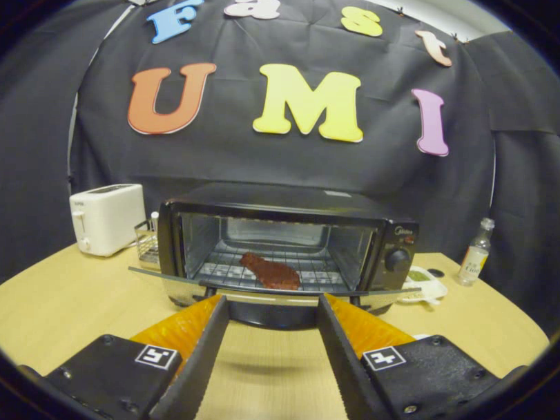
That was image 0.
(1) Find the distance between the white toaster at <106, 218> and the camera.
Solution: approximately 399 millimetres
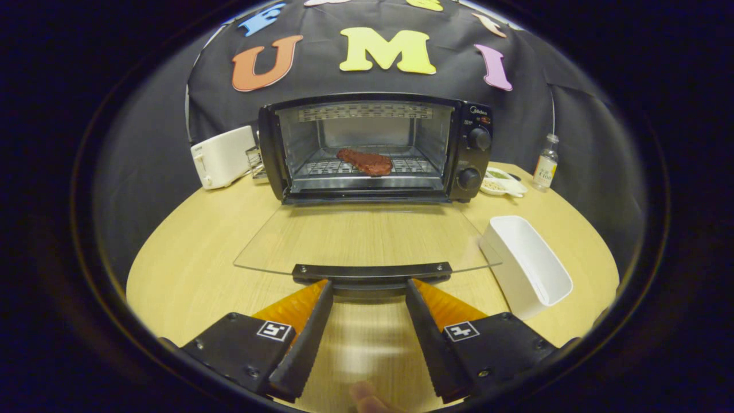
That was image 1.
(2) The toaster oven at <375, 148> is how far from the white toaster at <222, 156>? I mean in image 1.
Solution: approximately 423 millimetres
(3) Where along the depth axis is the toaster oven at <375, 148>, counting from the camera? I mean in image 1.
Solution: approximately 437 millimetres
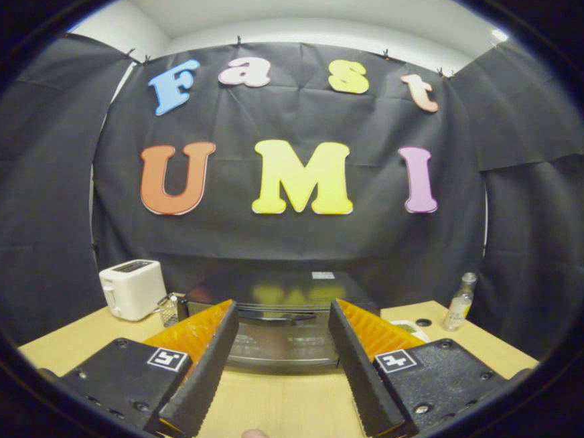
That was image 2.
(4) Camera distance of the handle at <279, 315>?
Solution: approximately 292 millimetres
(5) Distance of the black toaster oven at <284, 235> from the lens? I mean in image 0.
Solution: approximately 489 millimetres
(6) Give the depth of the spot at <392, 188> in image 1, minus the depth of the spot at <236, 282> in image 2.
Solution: -134 millimetres
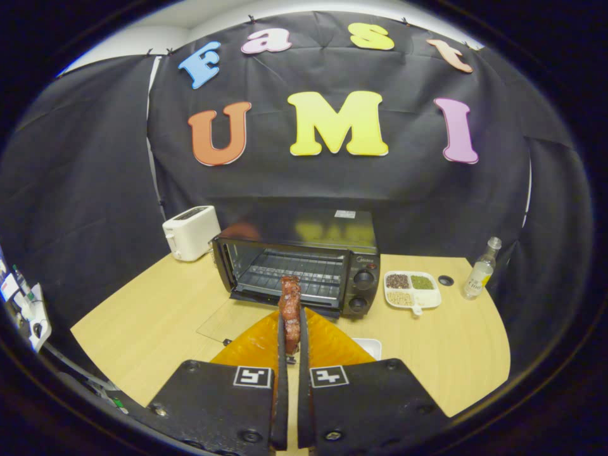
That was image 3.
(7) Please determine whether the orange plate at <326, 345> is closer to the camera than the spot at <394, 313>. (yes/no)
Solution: yes
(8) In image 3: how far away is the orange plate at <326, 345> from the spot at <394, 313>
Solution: approximately 411 millimetres
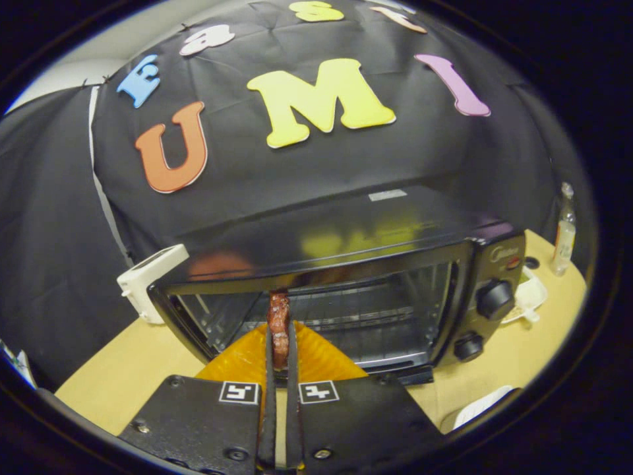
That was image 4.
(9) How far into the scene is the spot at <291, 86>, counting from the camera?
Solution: approximately 448 millimetres
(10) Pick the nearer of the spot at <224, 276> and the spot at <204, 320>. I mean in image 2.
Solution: the spot at <204, 320>
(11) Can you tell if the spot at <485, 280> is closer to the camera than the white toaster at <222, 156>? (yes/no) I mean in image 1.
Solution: yes
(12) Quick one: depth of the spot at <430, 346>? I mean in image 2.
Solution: approximately 62 millimetres
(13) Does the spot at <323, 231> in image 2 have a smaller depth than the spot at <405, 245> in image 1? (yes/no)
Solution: no
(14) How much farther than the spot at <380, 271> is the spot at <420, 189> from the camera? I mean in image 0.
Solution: approximately 415 millimetres
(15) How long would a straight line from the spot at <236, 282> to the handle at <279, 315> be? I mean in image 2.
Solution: approximately 164 millimetres
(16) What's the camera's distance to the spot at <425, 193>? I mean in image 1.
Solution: approximately 284 millimetres
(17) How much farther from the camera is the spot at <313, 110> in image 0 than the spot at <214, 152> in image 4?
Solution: 129 millimetres
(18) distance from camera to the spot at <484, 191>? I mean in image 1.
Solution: approximately 354 millimetres
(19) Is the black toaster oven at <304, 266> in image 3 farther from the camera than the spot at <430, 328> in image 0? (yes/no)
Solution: yes
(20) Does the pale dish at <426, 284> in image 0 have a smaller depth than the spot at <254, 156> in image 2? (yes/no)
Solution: yes
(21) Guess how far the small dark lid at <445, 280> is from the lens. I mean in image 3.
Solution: approximately 487 millimetres
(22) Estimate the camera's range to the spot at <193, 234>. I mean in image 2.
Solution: approximately 704 millimetres
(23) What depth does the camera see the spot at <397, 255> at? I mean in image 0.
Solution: approximately 254 millimetres
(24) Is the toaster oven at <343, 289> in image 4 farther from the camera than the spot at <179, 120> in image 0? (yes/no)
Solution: no
